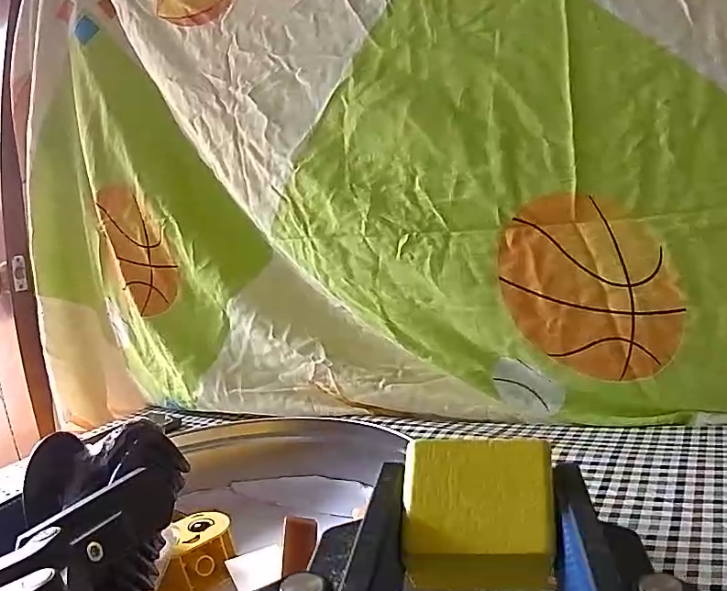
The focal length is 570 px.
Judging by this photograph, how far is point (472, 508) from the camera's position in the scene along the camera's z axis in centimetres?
9.9

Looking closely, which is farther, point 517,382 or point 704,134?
point 517,382

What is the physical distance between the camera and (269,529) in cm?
36.0

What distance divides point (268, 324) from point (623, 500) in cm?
40.2

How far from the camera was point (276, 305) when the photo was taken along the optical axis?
1.963 ft

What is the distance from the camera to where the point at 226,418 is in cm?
64.6

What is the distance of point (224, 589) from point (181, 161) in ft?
1.591

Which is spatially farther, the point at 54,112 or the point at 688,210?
the point at 54,112

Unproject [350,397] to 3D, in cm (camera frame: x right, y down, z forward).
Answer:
(-1.5, 10.5, 58.1)

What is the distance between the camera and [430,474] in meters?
0.105

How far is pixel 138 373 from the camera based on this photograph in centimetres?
70.4

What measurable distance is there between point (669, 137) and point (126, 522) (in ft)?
1.415

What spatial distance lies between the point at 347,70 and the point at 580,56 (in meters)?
0.210

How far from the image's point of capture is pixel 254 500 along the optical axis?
399mm

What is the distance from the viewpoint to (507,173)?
446 millimetres

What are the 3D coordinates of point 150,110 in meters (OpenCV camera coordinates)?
(-0.271, -0.227, 0.640)

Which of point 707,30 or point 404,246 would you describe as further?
point 404,246
